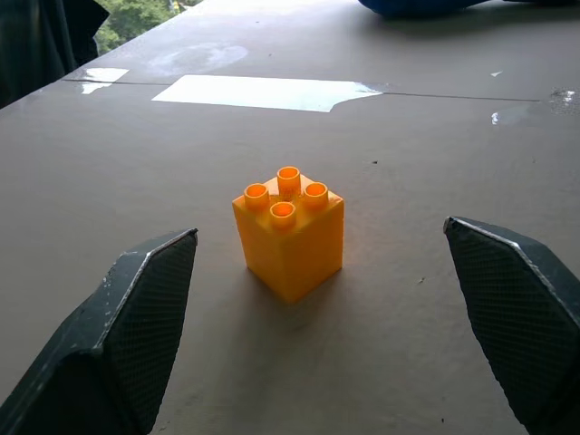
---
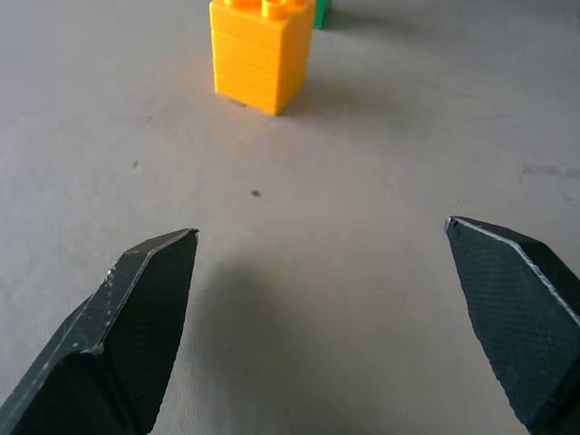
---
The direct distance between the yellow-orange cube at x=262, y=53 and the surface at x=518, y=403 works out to 136 mm.
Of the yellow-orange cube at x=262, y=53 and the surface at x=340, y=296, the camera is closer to the surface at x=340, y=296.
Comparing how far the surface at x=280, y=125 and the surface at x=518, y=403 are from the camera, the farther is the surface at x=280, y=125.
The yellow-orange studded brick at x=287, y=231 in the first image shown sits 132 mm from the camera.
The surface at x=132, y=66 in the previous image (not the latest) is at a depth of 423 mm.
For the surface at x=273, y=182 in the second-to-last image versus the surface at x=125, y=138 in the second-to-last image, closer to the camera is the surface at x=273, y=182 in the second-to-last image.
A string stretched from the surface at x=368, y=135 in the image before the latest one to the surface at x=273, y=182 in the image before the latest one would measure 129 mm.
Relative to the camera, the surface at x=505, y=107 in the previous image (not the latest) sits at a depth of 277 mm.
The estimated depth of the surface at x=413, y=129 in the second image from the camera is 162 mm.
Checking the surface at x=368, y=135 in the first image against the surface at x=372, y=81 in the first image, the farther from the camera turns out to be the surface at x=372, y=81 in the first image.
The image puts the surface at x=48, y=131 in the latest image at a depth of 140 mm.
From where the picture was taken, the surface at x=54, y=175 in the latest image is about 127 mm away.
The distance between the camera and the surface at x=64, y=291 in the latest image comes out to 101 mm.
